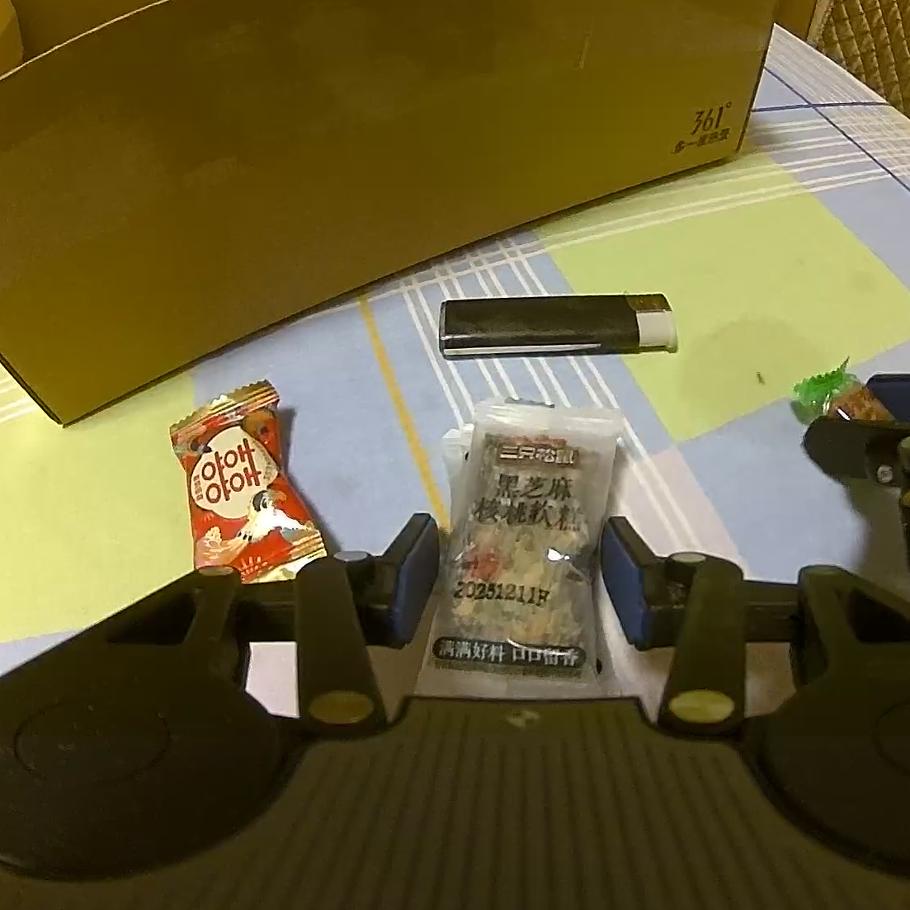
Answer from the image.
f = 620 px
nearer the camera? the cardboard box or the lighter
Tell me briefly. -> Pretty sure it's the cardboard box.
Can u tell how long the lighter is
Tell me briefly. -> About 0.082 metres, I think.
Along the viewing direction, how far away is the red candy? Tell me briefly. -> I'd say 0.159 metres.
